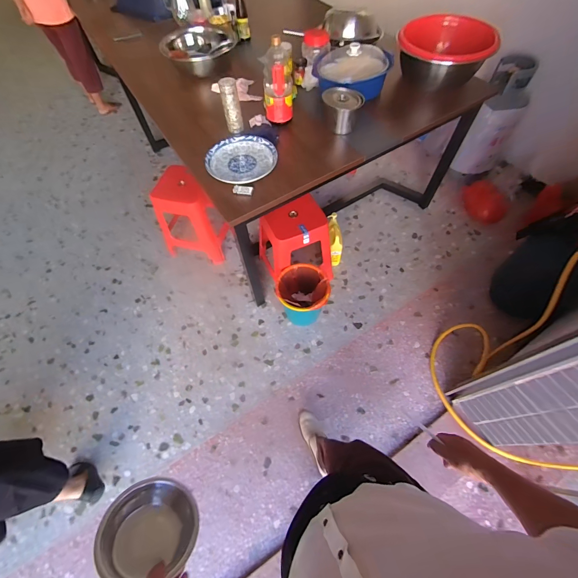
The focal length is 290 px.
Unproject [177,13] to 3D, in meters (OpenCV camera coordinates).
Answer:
(-0.646, -1.590, 1.688)

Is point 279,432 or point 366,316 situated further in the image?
point 366,316

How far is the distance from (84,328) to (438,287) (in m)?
2.014

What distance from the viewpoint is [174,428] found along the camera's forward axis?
1.362 metres

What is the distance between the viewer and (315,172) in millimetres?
1143

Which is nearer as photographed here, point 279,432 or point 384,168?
point 279,432

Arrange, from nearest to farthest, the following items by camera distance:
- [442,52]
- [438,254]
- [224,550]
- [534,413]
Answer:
[534,413]
[224,550]
[442,52]
[438,254]

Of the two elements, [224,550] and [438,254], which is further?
[438,254]

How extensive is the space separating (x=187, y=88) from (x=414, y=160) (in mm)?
1594

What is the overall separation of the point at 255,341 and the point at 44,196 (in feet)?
6.473

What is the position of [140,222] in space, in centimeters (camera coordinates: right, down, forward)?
(-101.7, -45.6, 199.6)

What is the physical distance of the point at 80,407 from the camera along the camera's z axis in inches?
55.80

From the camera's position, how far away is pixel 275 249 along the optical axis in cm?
141.2

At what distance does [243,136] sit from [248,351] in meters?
1.009

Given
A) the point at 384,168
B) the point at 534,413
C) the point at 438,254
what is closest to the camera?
the point at 534,413

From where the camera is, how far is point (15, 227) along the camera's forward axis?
201.9 centimetres

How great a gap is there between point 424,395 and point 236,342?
3.157ft

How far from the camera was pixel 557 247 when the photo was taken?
114.3cm

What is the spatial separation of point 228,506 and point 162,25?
8.589ft

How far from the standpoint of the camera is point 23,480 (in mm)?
974

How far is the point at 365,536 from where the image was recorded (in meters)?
0.357

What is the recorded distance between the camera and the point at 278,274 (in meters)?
1.471

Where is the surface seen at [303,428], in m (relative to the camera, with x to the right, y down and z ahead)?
(0.068, 0.633, 1.327)
